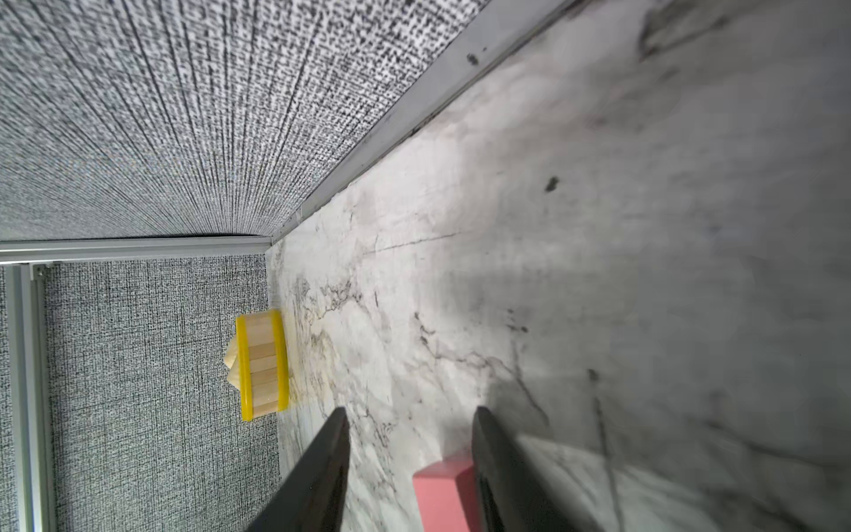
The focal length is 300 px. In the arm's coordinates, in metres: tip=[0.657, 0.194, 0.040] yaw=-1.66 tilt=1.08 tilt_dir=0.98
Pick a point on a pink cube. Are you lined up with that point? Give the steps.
Pink cube: at (444, 494)
Spot straight below the gripper: (462, 406)
Offset right in the picture ≈ 0.007 m (as if seen from straight overhead; perspective puts the point's pixel left of the landing spot)
Offset up in the picture ≈ -0.020 m
Picture right, in the arm's axes = (cos(yaw), sin(yaw)) = (cos(-1.66), sin(-1.66)) = (-0.089, -0.996)
Picture up, in the arm's axes = (-sin(yaw), cos(yaw)) = (0.996, -0.089)
Move = offset right × picture right + offset up × picture up = 0.007 × (-0.089, -0.996) + (-0.020) × (0.996, -0.089) = (-0.021, -0.005) m
Goal = tip + move = (0.657, 0.194) + (-0.021, -0.005) = (0.636, 0.189) m
Distance to move = √((-0.021)² + (-0.005)²) = 0.022 m
Lined up (within 0.02 m)? 0.022 ≥ 0.02, so no
